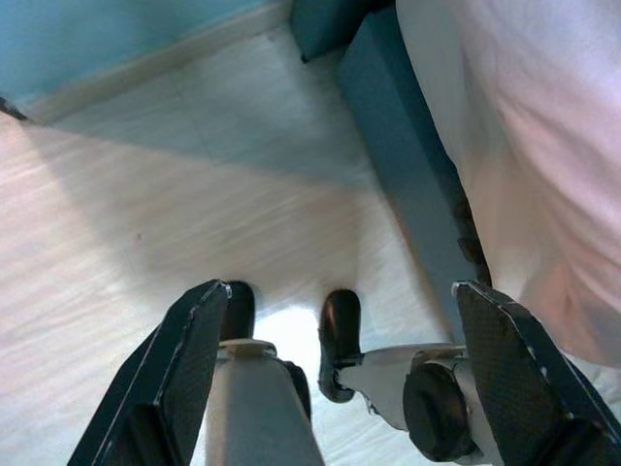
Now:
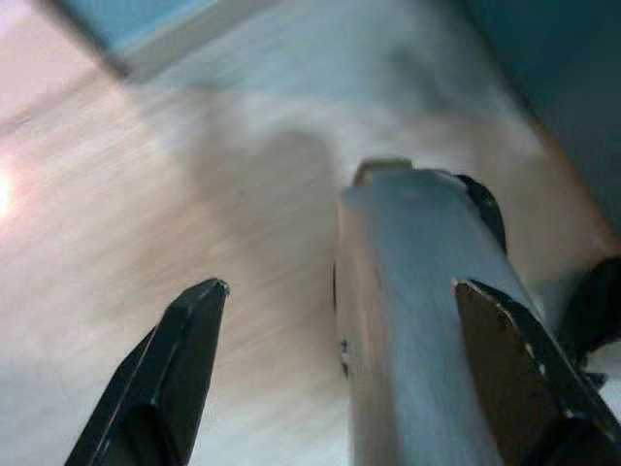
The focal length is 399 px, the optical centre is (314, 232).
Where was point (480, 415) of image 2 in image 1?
on the gripper
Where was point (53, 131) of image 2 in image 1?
out of view
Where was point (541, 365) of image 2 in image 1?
on the gripper
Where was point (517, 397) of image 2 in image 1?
on the gripper
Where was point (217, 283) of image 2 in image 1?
on the gripper
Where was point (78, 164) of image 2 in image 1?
out of view
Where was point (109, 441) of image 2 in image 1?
on the gripper
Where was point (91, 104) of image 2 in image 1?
out of view
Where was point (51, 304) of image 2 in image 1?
out of view
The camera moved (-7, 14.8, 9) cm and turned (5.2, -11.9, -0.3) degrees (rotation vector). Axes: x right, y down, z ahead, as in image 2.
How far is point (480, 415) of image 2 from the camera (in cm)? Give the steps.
Same point in image 1: it moves with the camera, so can't triangulate
Depth ≈ 9.2 cm
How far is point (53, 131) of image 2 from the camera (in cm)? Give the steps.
Same point in image 1: out of view, so can't triangulate
Depth ≈ 60.1 cm
